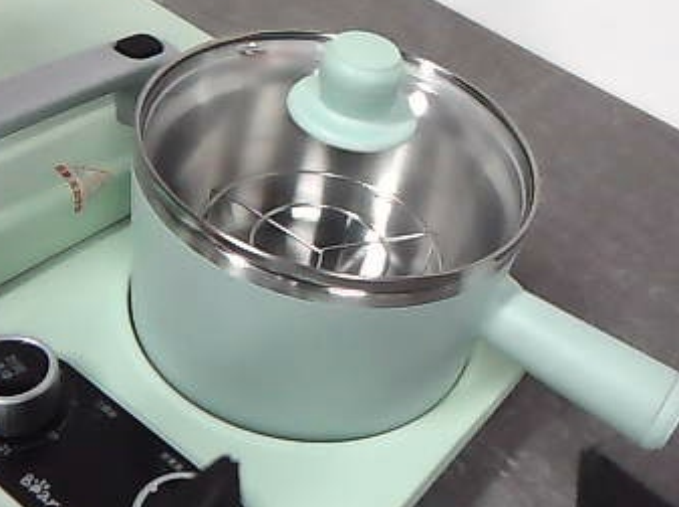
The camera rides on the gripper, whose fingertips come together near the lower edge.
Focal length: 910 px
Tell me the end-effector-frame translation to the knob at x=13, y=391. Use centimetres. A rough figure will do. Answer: Move 14 centimetres to the left, 9 centimetres down and 18 centimetres forward.
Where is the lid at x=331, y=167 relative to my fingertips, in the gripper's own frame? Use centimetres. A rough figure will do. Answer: Measured from the fingertips in the gripper frame, the lid at x=331, y=167 lies 3 centimetres to the left, 4 centimetres down and 30 centimetres forward.
